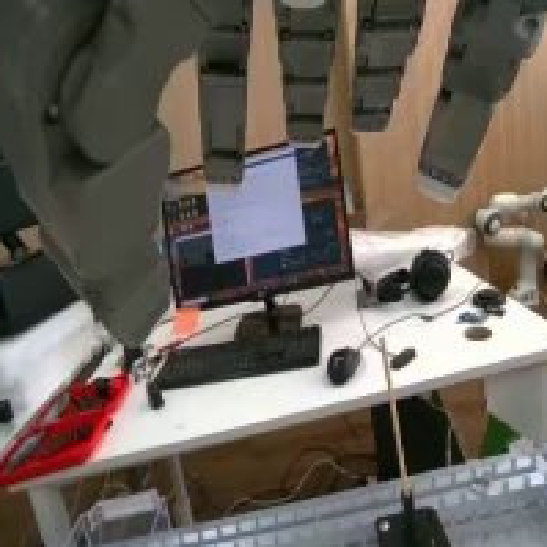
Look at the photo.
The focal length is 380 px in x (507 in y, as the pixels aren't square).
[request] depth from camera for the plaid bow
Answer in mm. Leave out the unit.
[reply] not in this picture
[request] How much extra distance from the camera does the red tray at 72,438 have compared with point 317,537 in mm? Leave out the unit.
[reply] 401
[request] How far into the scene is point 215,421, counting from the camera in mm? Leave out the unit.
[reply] 796
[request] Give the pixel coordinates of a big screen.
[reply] 259,224
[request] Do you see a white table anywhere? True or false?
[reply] true
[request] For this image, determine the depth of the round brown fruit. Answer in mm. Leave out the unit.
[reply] not in view
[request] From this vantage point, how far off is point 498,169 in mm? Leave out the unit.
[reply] 2400
